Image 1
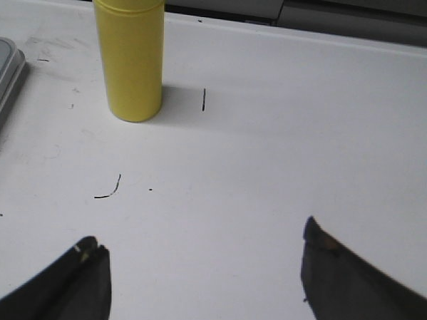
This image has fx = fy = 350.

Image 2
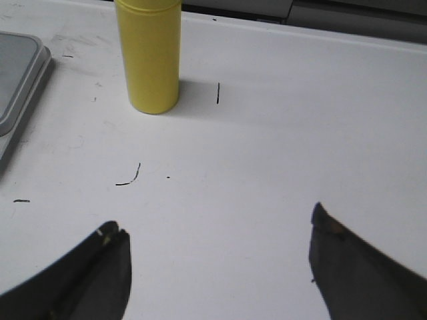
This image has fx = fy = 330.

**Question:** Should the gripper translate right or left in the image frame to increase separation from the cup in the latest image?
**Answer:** Right.

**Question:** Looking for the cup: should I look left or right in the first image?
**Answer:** Left.

